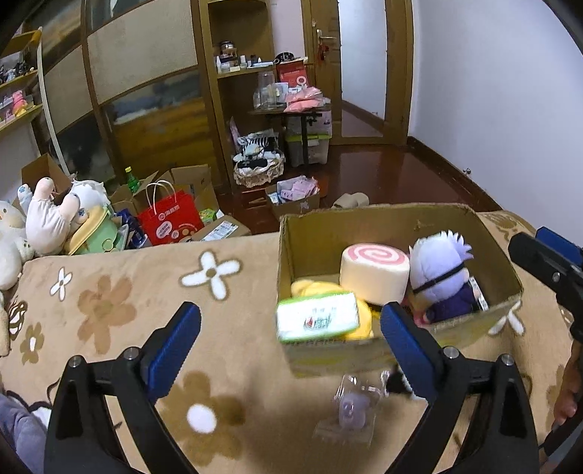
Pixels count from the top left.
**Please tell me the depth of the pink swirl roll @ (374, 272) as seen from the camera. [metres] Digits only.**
0.227

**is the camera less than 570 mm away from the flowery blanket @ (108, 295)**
yes

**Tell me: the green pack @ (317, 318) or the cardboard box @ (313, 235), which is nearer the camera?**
green pack

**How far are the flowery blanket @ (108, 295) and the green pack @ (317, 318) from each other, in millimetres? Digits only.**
382

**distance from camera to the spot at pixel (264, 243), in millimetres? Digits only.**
365

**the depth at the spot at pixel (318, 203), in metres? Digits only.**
1.113

